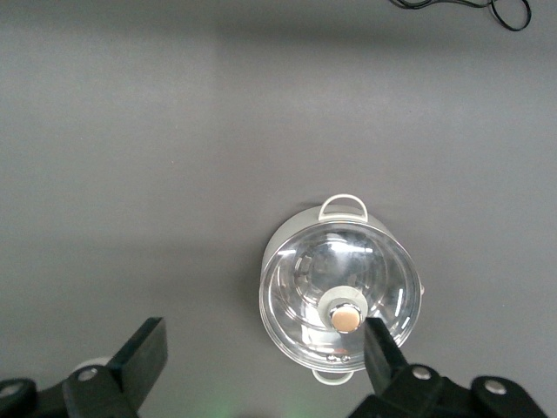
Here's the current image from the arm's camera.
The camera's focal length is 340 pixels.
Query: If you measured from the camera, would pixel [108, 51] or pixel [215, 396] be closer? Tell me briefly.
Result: That would be pixel [108, 51].
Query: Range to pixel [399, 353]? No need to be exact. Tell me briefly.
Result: Around 118 mm.
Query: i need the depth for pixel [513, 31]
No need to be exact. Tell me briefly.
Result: Its depth is about 554 mm.
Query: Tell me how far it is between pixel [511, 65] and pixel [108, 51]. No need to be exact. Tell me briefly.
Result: Somewhere around 680 mm.
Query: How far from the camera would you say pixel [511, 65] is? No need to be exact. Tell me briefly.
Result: The camera is 563 mm from pixel [511, 65].
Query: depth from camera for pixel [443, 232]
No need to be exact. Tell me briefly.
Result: Pixel [443, 232] sits about 615 mm away.
